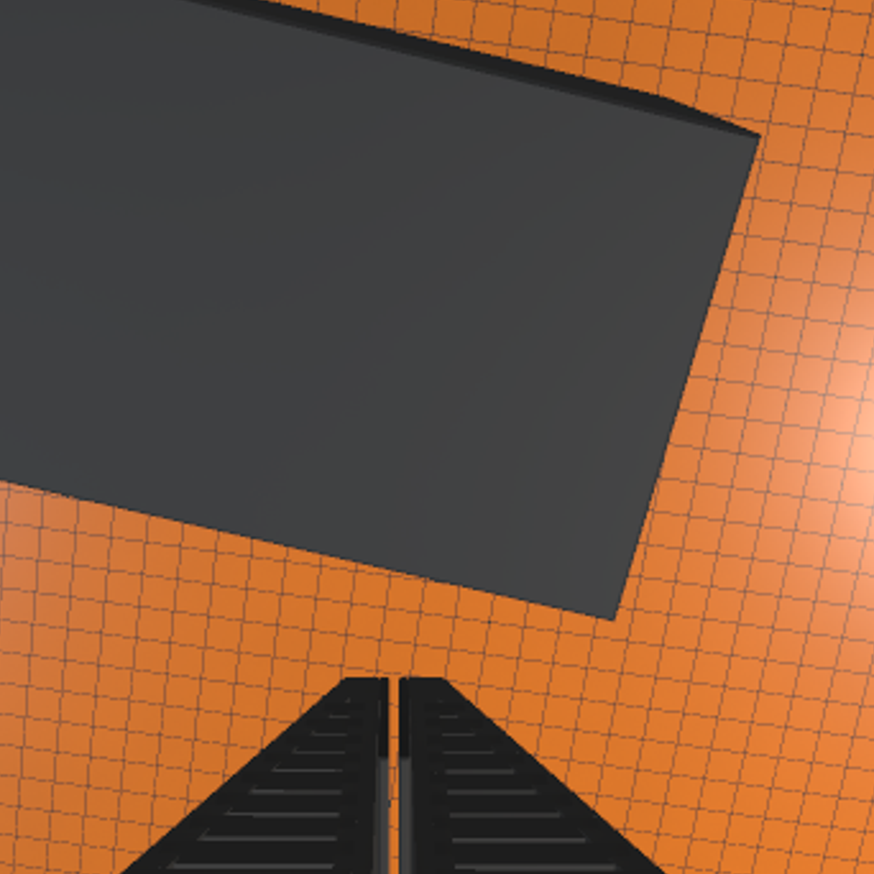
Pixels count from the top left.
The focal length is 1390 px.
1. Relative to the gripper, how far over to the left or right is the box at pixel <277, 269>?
left 0.8 in
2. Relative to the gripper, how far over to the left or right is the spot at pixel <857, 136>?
right 4.1 in
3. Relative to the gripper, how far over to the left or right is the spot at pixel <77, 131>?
left 2.0 in
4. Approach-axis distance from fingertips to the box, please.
approximately 3.2 in
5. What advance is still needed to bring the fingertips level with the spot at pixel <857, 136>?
approximately 6.6 in
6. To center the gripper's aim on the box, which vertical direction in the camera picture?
up
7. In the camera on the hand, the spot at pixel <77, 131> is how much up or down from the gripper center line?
up 2.5 in
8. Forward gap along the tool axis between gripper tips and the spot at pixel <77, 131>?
approximately 3.2 in
